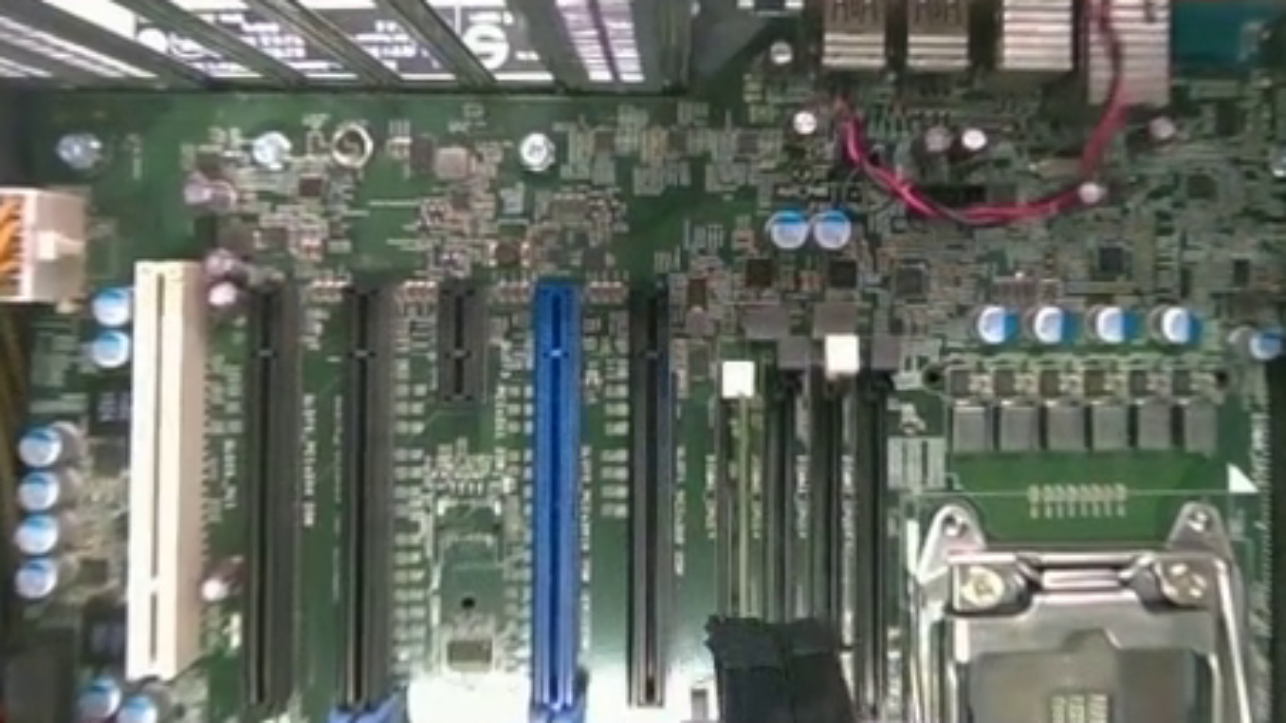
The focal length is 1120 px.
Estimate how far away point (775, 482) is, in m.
0.247
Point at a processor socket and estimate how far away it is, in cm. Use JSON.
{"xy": [1113, 650], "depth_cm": 24.7}
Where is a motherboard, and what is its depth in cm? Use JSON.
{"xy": [445, 402], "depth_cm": 24.5}
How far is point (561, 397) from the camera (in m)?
0.238
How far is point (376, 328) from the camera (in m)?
0.239
